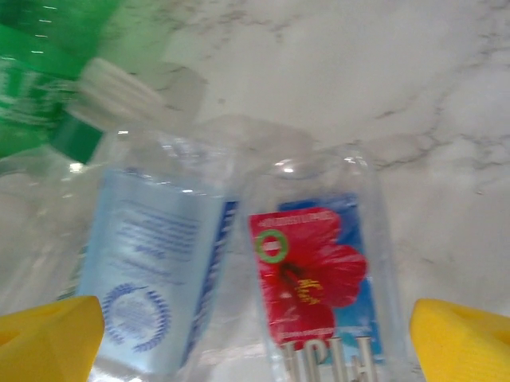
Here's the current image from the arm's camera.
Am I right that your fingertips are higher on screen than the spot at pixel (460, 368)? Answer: Yes
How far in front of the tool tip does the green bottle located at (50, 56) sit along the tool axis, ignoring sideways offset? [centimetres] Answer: 8.9 centimetres
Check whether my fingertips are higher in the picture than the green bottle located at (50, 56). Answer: No
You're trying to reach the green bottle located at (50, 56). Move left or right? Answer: Left
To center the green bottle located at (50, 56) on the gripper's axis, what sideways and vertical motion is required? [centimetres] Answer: Left: 9.8 centimetres, then up: 7.0 centimetres
